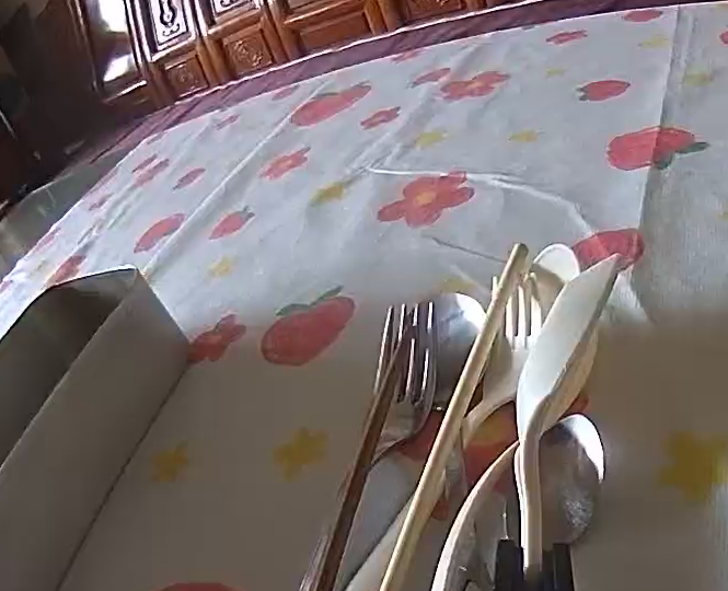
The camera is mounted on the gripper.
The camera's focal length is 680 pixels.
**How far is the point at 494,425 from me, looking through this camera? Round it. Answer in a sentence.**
In camera coordinates, the point at 494,425 has a depth of 0.22 m.

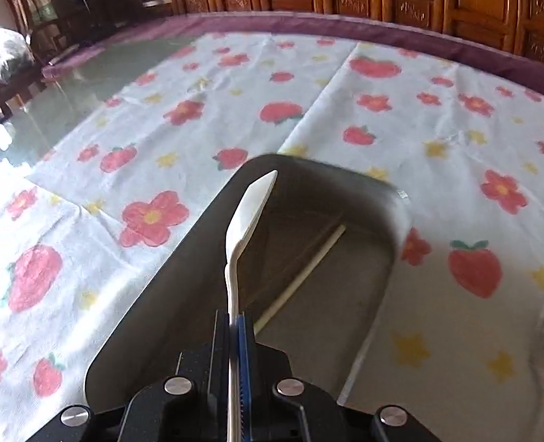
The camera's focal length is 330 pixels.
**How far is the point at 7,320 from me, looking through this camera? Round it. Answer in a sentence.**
In camera coordinates, the point at 7,320 has a depth of 0.22 m.

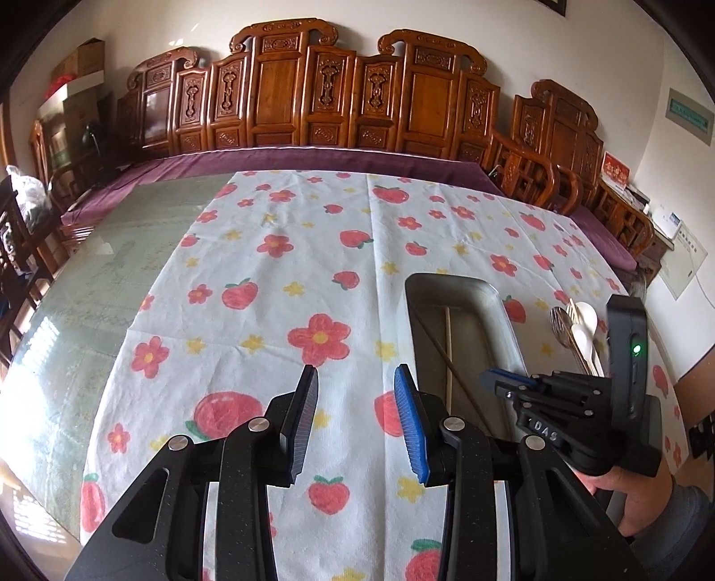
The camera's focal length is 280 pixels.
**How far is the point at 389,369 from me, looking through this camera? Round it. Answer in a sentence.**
In camera coordinates, the point at 389,369 has a depth of 0.28 m.

